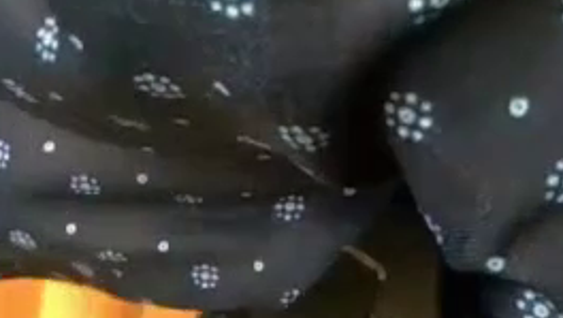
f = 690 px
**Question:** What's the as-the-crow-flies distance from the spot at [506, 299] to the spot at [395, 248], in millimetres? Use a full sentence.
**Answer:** The direct distance between the spot at [506, 299] and the spot at [395, 248] works out to 13 millimetres.

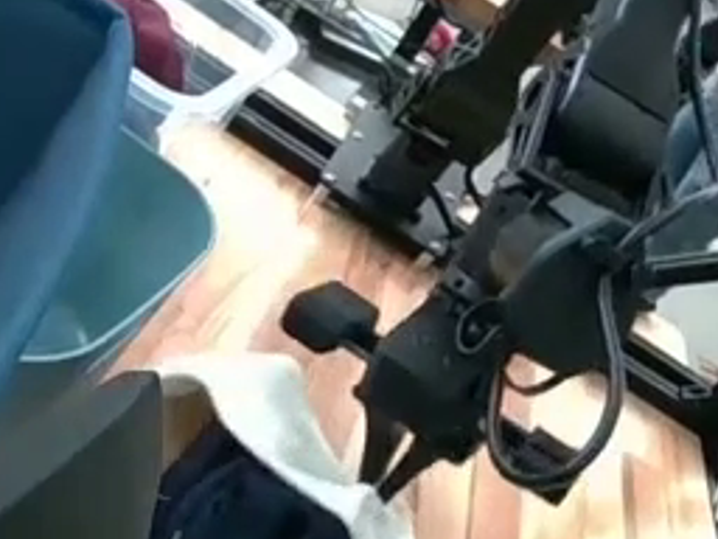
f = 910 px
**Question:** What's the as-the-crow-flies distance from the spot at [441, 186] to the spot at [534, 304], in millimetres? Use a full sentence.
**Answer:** The direct distance between the spot at [441, 186] and the spot at [534, 304] works out to 463 millimetres.

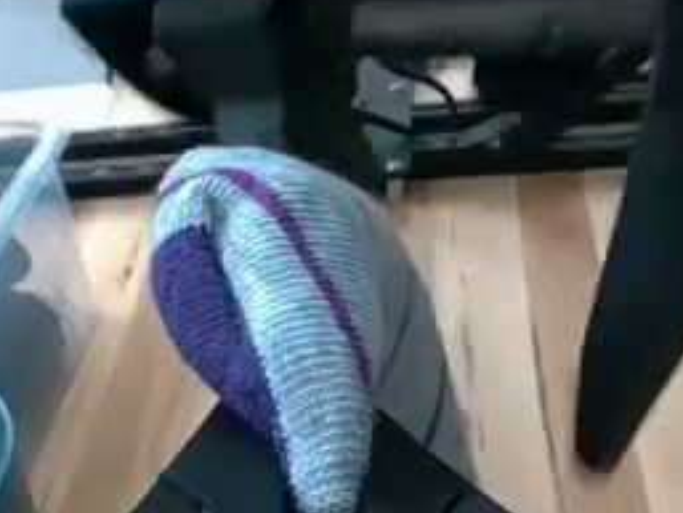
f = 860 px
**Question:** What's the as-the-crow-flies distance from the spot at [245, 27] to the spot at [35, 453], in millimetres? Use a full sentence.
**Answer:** The direct distance between the spot at [245, 27] and the spot at [35, 453] works out to 413 millimetres.

